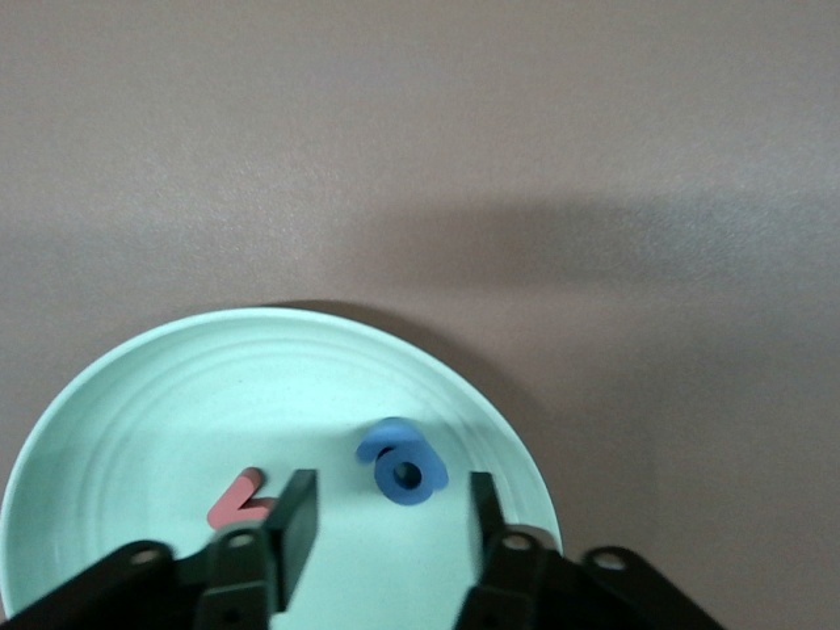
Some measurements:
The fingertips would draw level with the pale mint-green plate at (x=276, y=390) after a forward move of 2.7 cm.
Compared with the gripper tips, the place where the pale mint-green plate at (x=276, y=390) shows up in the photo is higher.
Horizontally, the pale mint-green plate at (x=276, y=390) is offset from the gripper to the left.
